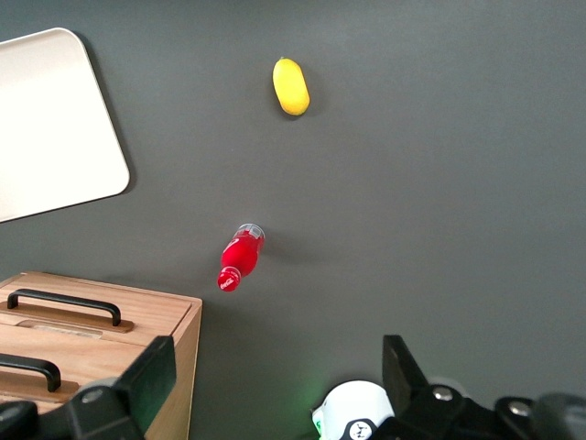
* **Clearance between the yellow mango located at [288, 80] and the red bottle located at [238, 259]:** 7.6 in
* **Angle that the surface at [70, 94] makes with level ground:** 1°
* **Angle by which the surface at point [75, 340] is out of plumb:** 2°
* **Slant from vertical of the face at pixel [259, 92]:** 90°
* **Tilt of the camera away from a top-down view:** 14°
